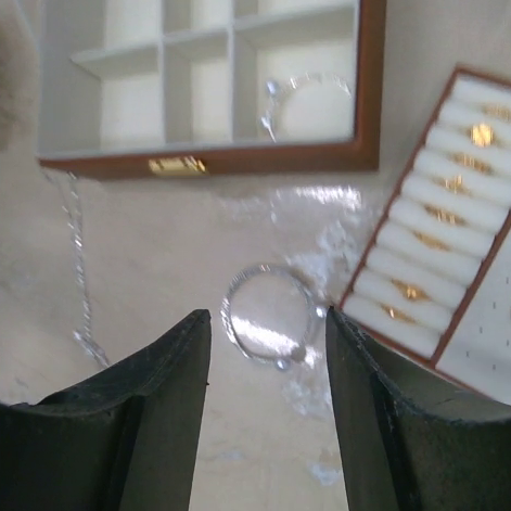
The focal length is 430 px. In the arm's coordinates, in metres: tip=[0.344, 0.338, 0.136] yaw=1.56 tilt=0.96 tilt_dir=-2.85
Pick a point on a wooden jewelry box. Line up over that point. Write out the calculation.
Wooden jewelry box: at (161, 87)
Where the gripper would land: (347, 299)
Offset right in the image ~ -0.118 m
Offset up in the image ~ 0.142 m
Image right, in the arm's axes = (cos(yaw), sin(yaw)) = (cos(1.56), sin(1.56)) = (0.011, 1.000)
Image up, in the arm's axes = (-sin(yaw), cos(yaw)) = (-1.000, 0.011)
Move = offset right * image right + offset up * image up = -0.118 * (0.011, 1.000) + 0.142 * (-1.000, 0.011) = (-0.143, -0.116) m
Target = tip + move = (0.344, 0.338) + (-0.143, -0.116) = (0.201, 0.222) m
Distance to move = sqrt((-0.143)**2 + (-0.116)**2) = 0.184 m
Lined up to begin with (within 0.02 m)? 0.184 >= 0.02, so no
